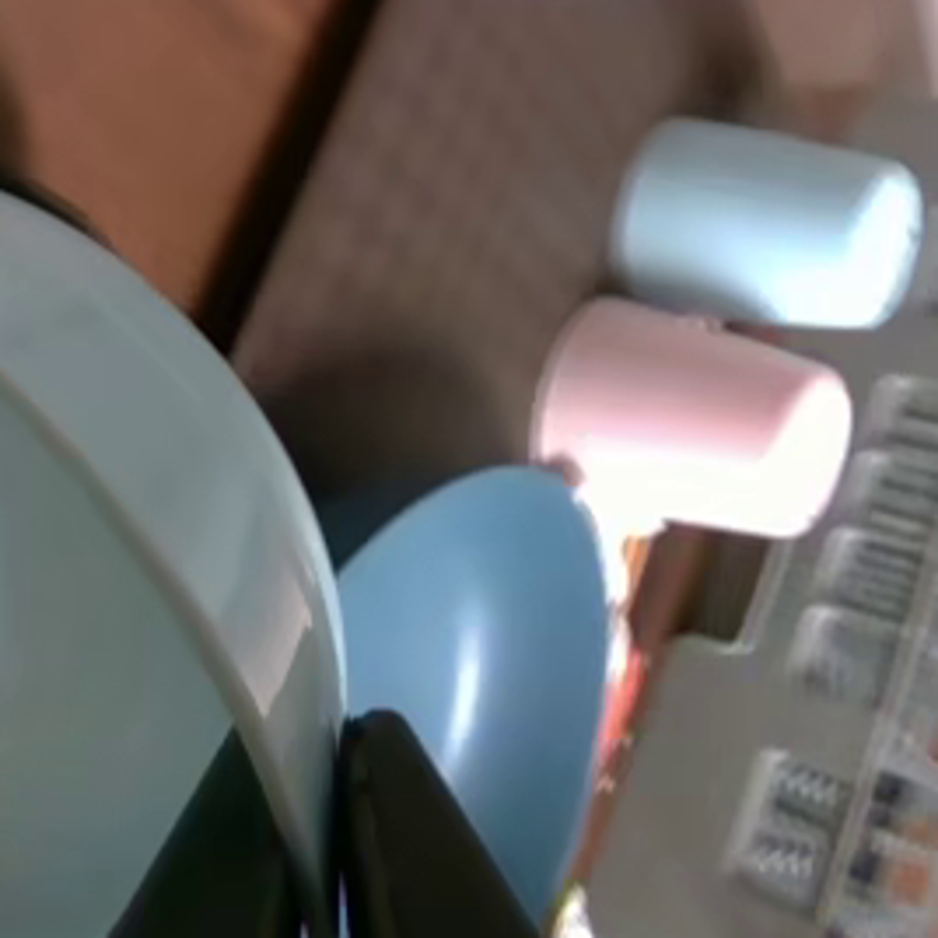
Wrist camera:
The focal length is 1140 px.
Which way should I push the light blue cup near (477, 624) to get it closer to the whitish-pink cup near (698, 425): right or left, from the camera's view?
right
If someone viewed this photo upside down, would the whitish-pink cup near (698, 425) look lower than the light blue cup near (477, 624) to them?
yes
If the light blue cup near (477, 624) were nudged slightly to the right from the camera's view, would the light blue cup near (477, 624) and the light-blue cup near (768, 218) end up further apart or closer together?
closer together
